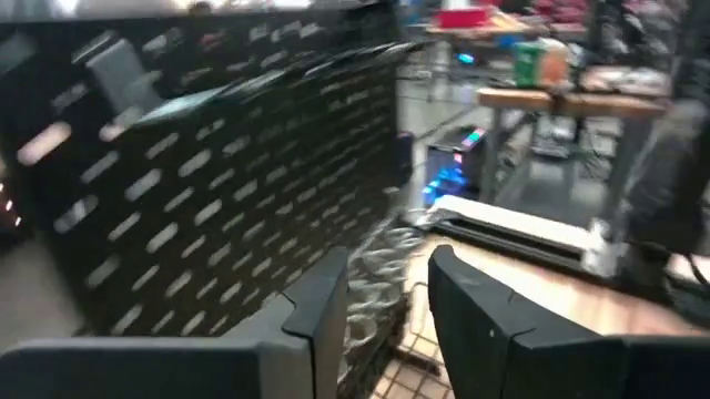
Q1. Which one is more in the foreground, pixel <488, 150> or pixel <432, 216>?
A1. Pixel <432, 216>.

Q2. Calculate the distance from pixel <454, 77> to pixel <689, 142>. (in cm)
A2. 490 centimetres.

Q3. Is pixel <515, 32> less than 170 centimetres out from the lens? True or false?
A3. False.

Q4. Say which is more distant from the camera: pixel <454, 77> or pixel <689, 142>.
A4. Pixel <454, 77>.

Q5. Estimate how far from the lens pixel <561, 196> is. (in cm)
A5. 243 centimetres.

